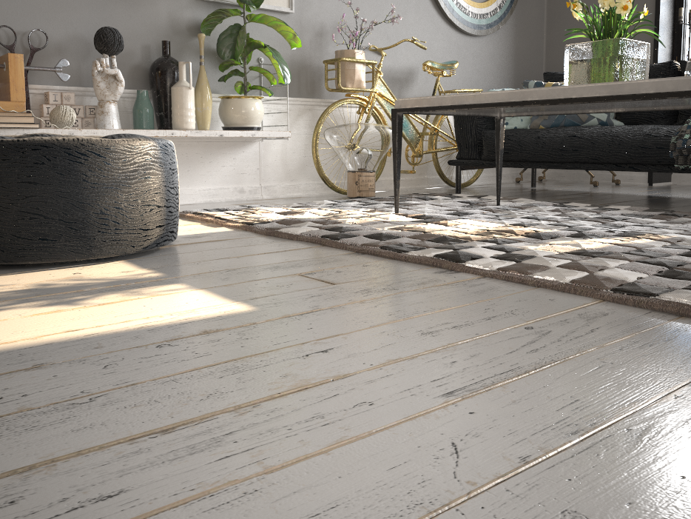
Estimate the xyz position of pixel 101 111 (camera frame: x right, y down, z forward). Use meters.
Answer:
(-1.14, -0.69, 3.01)

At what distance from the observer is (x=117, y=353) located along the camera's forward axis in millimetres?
1030

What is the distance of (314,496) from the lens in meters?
0.62

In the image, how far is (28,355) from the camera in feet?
3.36

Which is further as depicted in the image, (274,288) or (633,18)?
(633,18)

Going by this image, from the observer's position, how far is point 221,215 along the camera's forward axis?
2742mm

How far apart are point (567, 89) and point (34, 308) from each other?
1682 mm

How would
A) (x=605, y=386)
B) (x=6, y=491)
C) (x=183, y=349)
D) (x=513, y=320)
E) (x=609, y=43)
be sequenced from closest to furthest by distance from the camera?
(x=6, y=491), (x=605, y=386), (x=183, y=349), (x=513, y=320), (x=609, y=43)

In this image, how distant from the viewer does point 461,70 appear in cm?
480

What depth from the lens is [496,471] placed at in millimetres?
663

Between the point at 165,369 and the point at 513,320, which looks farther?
the point at 513,320

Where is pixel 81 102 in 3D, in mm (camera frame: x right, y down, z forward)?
(-1283, -760, 3121)

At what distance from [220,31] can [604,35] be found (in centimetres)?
208

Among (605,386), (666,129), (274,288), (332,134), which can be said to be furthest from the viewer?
(332,134)

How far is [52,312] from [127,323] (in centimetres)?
19

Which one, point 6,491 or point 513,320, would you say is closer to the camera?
point 6,491

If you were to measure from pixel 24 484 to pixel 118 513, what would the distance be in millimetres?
118

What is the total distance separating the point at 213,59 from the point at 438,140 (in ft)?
6.13

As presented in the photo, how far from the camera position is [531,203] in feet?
10.7

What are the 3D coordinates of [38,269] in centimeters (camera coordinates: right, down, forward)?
(-80, 2, 171)

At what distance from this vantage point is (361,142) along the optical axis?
3557 mm

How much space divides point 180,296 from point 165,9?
2.43m

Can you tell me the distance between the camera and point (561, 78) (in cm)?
414
